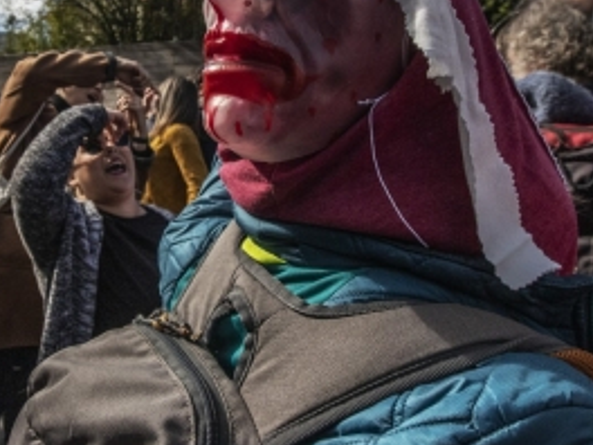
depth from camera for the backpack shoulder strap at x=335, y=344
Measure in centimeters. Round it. It's about 81 centimeters away.
